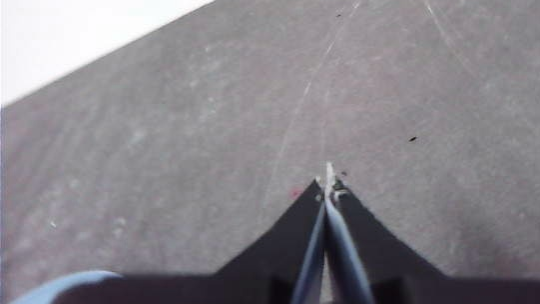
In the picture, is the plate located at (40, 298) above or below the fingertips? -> In the picture, the plate located at (40, 298) is below the fingertips.
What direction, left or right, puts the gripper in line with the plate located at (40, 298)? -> Should be left.
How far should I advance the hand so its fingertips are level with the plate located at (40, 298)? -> Estimated 4.6 inches.
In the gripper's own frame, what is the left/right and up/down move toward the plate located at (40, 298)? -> Shift 7.5 inches left and 6.2 inches down.
